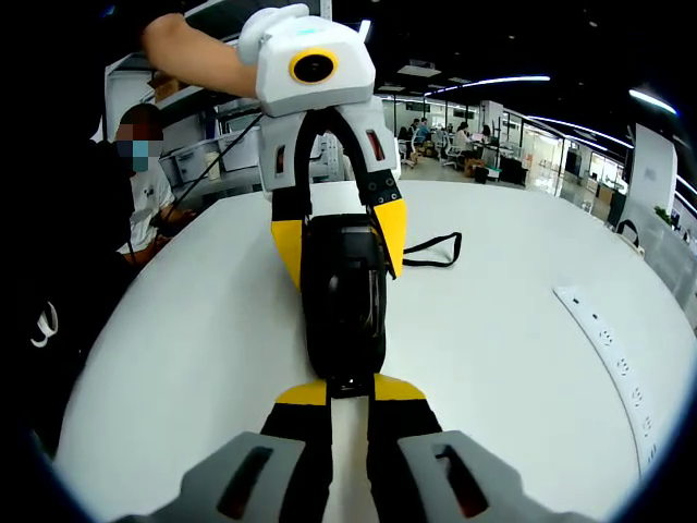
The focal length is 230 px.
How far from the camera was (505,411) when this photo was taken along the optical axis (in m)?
0.101

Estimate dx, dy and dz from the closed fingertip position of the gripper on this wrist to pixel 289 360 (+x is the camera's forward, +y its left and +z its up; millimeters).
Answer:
(23, 48, -2)

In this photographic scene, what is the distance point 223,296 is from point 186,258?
0.456 feet

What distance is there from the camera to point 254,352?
0.153 metres

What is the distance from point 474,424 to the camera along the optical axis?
9.9cm

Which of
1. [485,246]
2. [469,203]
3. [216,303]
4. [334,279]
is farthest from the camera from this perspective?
[469,203]

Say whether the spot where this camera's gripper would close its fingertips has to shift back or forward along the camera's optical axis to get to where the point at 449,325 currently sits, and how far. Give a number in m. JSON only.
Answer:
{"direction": "forward", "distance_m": 0.042}

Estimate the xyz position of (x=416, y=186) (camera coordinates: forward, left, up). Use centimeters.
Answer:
(49.0, -14.7, 18.7)

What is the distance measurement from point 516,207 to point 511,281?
1.049 feet

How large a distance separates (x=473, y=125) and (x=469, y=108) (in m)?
0.498

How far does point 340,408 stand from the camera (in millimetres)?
119

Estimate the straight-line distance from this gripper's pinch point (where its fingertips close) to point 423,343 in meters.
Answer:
0.056

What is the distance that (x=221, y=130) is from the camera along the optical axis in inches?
82.70

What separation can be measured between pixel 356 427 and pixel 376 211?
126mm

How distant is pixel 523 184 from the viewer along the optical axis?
3.533 m

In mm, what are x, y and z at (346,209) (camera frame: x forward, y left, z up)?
(377, 9, 99)

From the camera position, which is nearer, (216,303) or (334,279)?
(334,279)

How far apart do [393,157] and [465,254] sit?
16.8 centimetres

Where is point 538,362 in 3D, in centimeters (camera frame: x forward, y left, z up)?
(12.3, -14.4, -7.2)

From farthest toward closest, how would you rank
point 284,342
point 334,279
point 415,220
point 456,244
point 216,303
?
1. point 415,220
2. point 456,244
3. point 216,303
4. point 284,342
5. point 334,279

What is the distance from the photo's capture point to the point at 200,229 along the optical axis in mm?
363

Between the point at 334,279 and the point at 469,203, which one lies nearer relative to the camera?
the point at 334,279

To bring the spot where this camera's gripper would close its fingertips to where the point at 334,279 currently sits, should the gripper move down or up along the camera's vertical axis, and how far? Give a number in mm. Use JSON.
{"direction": "up", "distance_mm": 57}

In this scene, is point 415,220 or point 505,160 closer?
point 415,220

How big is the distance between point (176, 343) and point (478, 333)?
0.833 feet

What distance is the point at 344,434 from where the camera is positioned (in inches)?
4.13

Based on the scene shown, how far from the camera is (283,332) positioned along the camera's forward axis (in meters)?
0.169
